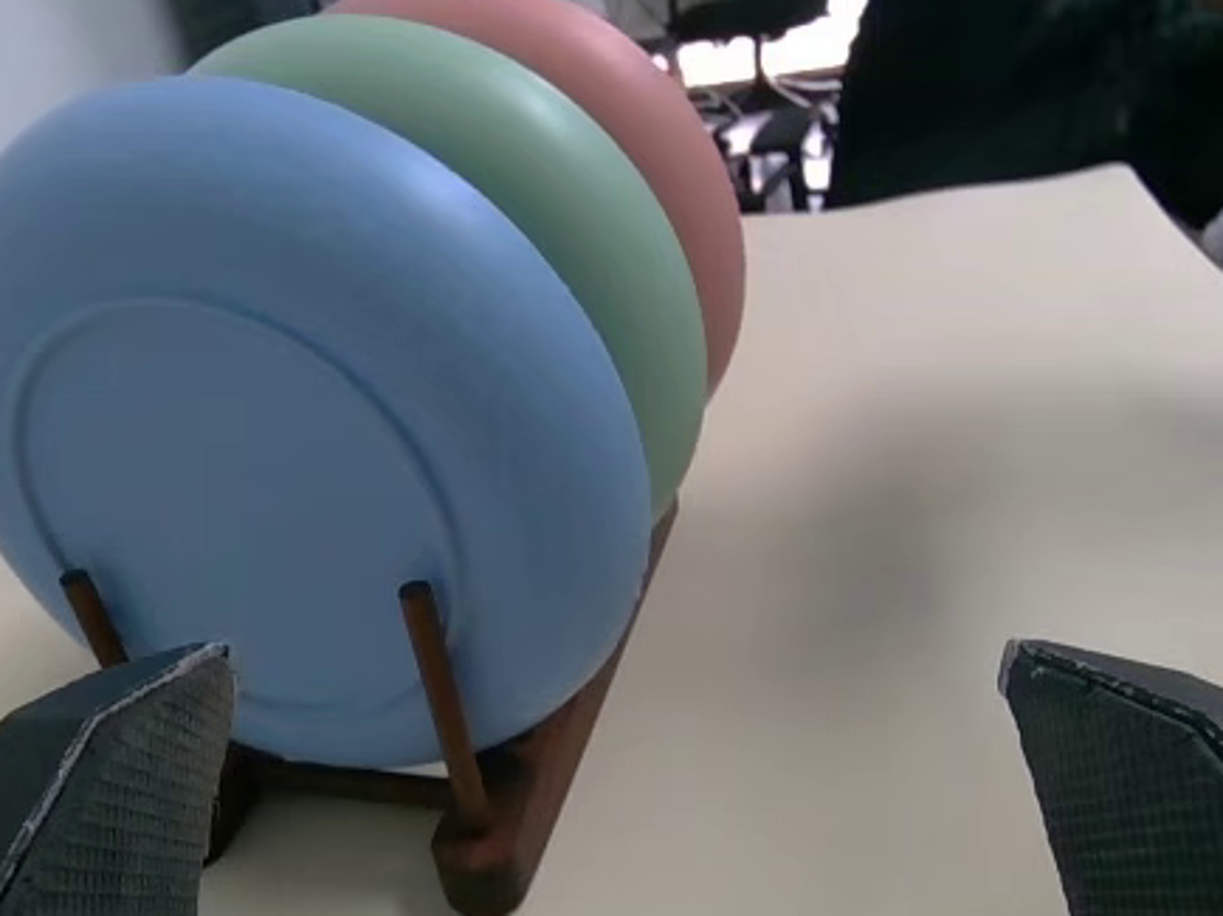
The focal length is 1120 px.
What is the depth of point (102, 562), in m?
0.275
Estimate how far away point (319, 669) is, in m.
0.272
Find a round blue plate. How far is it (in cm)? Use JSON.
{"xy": [294, 424], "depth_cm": 23.0}
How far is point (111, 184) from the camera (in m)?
0.214
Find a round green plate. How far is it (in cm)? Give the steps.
Pixel: (587, 209)
Opposite edges: (316, 20), (703, 393)
Apparent size = √((703 - 316)² + (393 - 20)²) = 537 px
Actual size ≈ 13.4 cm
Depth = focal length · actual size / apparent size = 1120 · 13.4 / 537 = 27.9 cm
